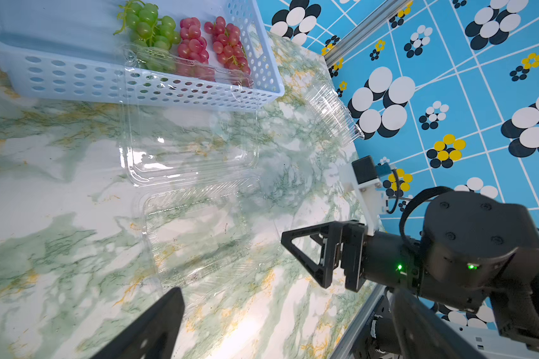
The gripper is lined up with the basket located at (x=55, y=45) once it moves 27 centimeters to the left and 11 centimeters up.
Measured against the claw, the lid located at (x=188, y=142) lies left.
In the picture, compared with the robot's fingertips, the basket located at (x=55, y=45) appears higher.
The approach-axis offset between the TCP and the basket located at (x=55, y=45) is 23 centimeters.
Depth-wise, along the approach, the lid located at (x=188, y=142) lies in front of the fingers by 26 centimeters.
